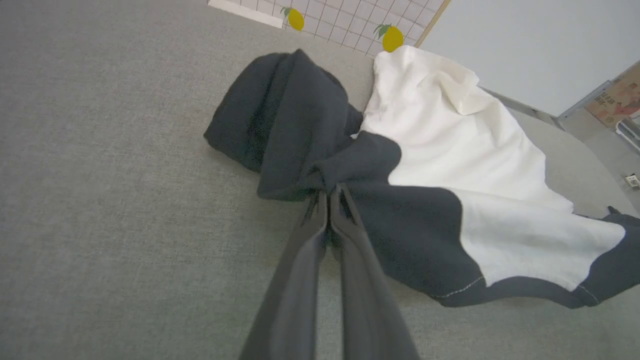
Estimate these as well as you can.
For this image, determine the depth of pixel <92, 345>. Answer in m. Roughly 0.121 meters.
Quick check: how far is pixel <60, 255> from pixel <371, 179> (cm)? Roughly 18.8 centimeters.
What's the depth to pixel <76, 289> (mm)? Roughly 129 millimeters.
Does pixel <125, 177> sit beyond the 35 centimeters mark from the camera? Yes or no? No.
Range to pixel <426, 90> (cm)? Roughly 36.9 centimeters.
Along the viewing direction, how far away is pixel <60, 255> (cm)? Roughly 13.5 centimeters.
